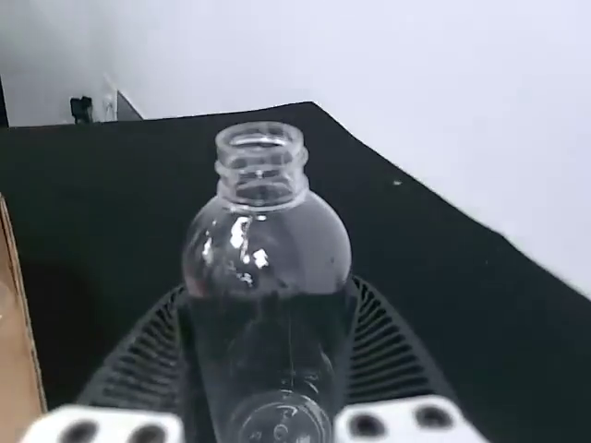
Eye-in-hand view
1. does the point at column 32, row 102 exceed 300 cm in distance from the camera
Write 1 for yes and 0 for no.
0
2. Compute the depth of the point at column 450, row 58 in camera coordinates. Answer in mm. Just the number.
378
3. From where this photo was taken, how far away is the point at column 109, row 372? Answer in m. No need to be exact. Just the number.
0.09
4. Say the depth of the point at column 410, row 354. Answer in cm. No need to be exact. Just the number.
9
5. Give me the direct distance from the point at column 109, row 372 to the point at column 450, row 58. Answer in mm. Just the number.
385
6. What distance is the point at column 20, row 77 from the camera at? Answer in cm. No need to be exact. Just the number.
139
